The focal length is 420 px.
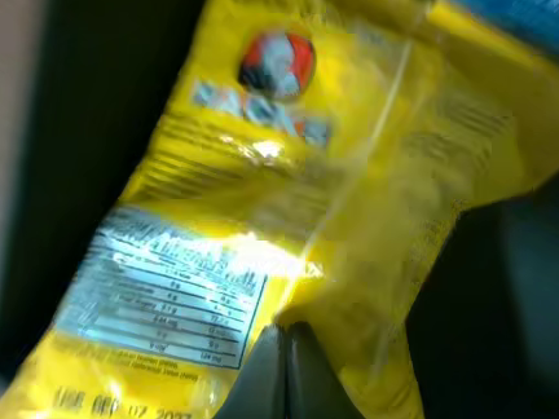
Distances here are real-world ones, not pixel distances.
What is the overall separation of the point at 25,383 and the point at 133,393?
2.6 centimetres

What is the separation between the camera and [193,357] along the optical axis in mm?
94

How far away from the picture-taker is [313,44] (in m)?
0.09

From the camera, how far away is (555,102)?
0.306ft

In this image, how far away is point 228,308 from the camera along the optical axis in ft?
0.31

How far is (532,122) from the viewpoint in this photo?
0.10 meters

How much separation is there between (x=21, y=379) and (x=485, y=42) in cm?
12.8

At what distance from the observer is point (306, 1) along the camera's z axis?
9.3 cm

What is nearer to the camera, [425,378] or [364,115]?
[364,115]

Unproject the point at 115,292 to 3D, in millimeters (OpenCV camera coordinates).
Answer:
(-37, 19, 97)

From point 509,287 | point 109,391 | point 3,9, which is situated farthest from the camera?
point 3,9

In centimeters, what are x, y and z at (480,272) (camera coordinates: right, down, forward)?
(6.2, 1.9, 13.0)

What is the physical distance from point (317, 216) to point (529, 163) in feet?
0.18

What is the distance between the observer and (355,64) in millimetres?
93

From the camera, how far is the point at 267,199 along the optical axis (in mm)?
96

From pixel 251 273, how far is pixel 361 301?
2.6cm

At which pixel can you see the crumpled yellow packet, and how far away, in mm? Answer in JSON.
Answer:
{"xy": [258, 193], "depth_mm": 97}

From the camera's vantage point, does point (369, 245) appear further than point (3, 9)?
No
